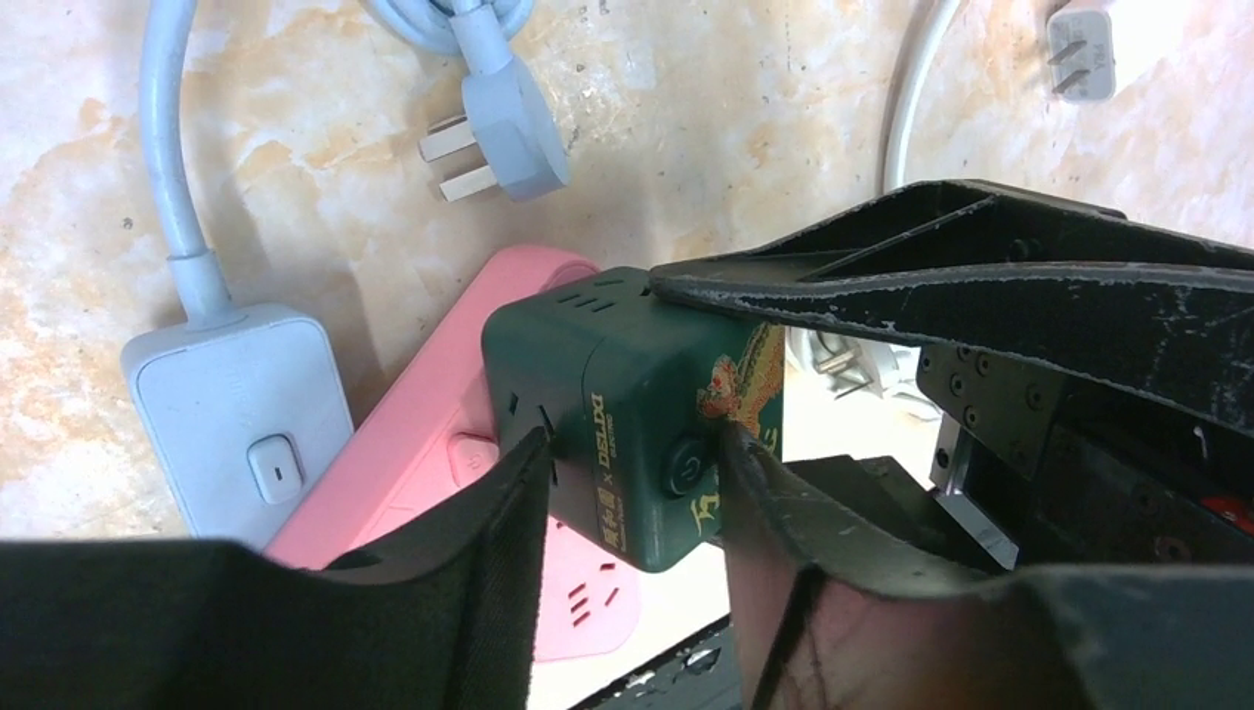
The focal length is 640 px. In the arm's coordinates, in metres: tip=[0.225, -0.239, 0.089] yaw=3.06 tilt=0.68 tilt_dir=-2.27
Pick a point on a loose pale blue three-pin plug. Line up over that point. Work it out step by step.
Loose pale blue three-pin plug: at (494, 133)
Where the gripper would land: (637, 438)
Offset right in the picture ~ -0.018 m
Offset up in the picture ~ 0.067 m
Picture right, in the arm's axes = (cos(yaw), sin(yaw)) = (cos(3.06), sin(3.06)) = (-0.997, 0.082)
Picture up, in the arm's axes = (-sin(yaw), cos(yaw)) = (-0.082, -0.997)
Move = offset right * picture right + offset up * picture up = -0.018 * (-0.997, 0.082) + 0.067 * (-0.082, -0.997) = (0.012, -0.068) m
Target = tip + move = (0.225, -0.239) + (0.012, -0.068) = (0.237, -0.307) m
Length of the move = sqrt(0.012**2 + (-0.068)**2) = 0.069 m
Already lined up (within 0.02 m)? 0.069 >= 0.02, so no
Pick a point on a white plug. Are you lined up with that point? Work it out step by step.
White plug: at (1087, 51)
Where the gripper would land: (637, 438)
Offset right in the picture ~ 0.238 m
Offset up in the picture ~ 0.102 m
Picture right, in the arm's axes = (cos(yaw), sin(yaw)) = (cos(3.06), sin(3.06)) = (-0.997, 0.082)
Picture up, in the arm's axes = (-sin(yaw), cos(yaw)) = (-0.082, -0.997)
Move = offset right * picture right + offset up * picture up = 0.238 * (-0.997, 0.082) + 0.102 * (-0.082, -0.997) = (-0.246, -0.082) m
Target = tip + move = (0.225, -0.239) + (-0.246, -0.082) = (-0.021, -0.321) m
Length of the move = sqrt((-0.246)**2 + (-0.082)**2) = 0.259 m
Lined up (within 0.02 m)? 0.259 >= 0.02, so no
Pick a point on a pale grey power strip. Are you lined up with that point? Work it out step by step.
Pale grey power strip: at (238, 416)
Where the gripper would land: (637, 438)
Offset right in the picture ~ -0.085 m
Offset up in the picture ~ 0.001 m
Picture right, in the arm's axes = (cos(yaw), sin(yaw)) = (cos(3.06), sin(3.06)) = (-0.997, 0.082)
Picture up, in the arm's axes = (-sin(yaw), cos(yaw)) = (-0.082, -0.997)
Move = offset right * picture right + offset up * picture up = -0.085 * (-0.997, 0.082) + 0.001 * (-0.082, -0.997) = (0.085, -0.008) m
Target = tip + move = (0.225, -0.239) + (0.085, -0.008) = (0.310, -0.247) m
Length of the move = sqrt(0.085**2 + (-0.008)**2) = 0.085 m
Lined up (within 0.02 m)? 0.085 >= 0.02, so no
